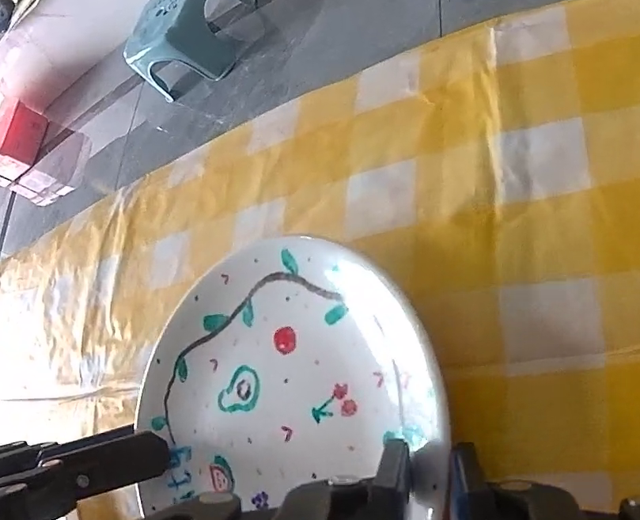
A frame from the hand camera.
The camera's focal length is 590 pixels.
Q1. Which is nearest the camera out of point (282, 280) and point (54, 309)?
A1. Point (282, 280).

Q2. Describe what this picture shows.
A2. A white plate with colourful hand-drawn decorations sits on a checked tablecloth near black gripper parts, with a blue-grey plastic stool on the grey tiled floor beyond.

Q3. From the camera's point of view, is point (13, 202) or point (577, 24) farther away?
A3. Point (13, 202).

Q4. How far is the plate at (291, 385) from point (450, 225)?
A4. ~8 cm.

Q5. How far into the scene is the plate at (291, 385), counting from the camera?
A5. ~19 cm.

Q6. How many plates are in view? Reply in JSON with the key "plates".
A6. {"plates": 1}

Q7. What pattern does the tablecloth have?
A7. The tablecloth has a yellow and white checked pattern.

